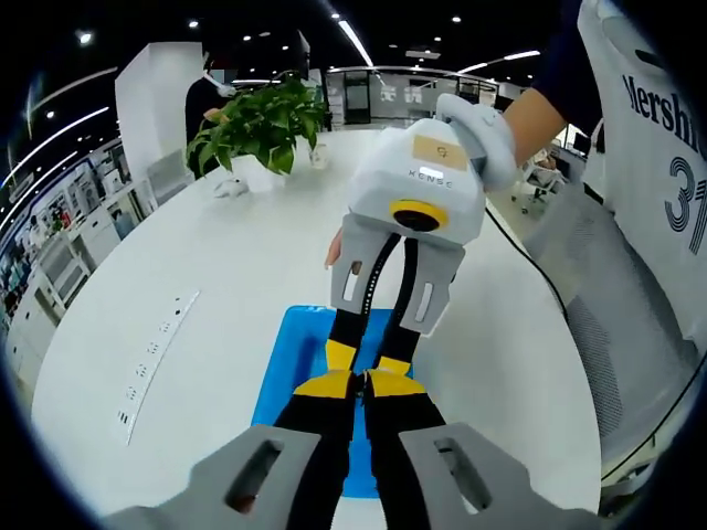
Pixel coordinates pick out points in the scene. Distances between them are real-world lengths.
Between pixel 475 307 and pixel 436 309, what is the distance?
17.1cm

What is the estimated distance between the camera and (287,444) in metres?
0.05

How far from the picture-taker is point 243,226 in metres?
0.47

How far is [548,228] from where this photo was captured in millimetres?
336

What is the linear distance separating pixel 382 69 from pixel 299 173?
6.47 meters

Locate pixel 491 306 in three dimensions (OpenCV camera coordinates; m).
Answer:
(0.181, 0.054, 0.277)

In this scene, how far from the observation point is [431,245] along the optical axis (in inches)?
5.81

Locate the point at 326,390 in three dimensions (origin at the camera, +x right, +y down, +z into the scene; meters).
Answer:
(-0.013, 0.052, 0.088)

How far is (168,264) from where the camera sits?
38.1cm

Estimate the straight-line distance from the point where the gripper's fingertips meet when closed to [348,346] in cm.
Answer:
3.5

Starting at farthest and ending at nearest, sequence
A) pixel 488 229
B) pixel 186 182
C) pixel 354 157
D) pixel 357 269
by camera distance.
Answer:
pixel 186 182
pixel 354 157
pixel 488 229
pixel 357 269

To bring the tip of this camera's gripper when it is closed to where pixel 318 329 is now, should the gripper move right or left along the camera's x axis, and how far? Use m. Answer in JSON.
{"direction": "left", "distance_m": 0.046}

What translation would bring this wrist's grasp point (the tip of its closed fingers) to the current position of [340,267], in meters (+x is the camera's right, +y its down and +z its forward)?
(-0.015, -0.058, 0.039)

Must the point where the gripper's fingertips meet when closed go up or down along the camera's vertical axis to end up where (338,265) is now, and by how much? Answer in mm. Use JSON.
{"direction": "up", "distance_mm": 59}

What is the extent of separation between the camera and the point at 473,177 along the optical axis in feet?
0.28

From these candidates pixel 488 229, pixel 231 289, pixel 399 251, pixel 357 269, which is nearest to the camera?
pixel 357 269

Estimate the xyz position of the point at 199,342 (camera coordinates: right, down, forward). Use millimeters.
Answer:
(-210, 101, 246)

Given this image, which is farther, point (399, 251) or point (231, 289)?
point (399, 251)

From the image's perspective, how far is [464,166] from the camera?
0.282 ft

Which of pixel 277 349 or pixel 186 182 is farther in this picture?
pixel 186 182

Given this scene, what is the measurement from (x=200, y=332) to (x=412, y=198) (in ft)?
1.03

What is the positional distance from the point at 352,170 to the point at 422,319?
671mm

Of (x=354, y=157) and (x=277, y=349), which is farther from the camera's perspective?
(x=354, y=157)

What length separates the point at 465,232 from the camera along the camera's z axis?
0.11m

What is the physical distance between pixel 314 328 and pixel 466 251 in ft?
0.92

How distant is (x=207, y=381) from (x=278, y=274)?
0.632 ft

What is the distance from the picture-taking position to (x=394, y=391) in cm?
8.6
